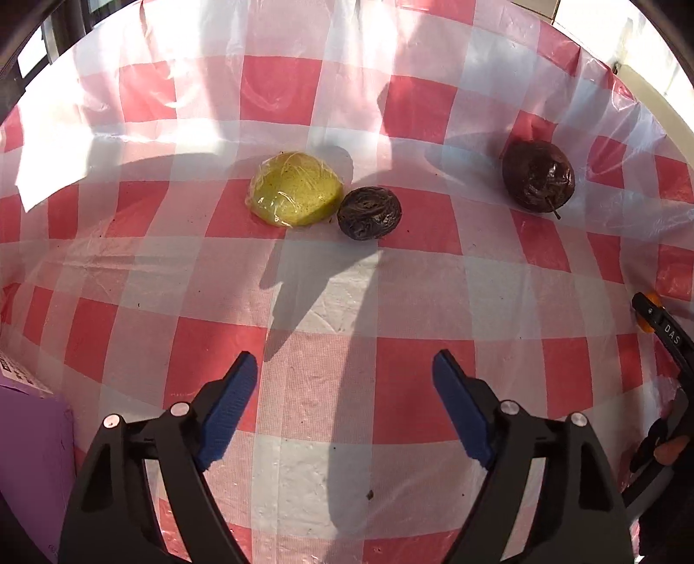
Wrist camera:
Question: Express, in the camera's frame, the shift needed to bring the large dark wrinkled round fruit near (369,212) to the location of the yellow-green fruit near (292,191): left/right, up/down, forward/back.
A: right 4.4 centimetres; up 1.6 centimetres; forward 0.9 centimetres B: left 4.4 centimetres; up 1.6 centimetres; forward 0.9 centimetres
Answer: B

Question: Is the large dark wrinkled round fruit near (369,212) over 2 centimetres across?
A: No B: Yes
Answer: B

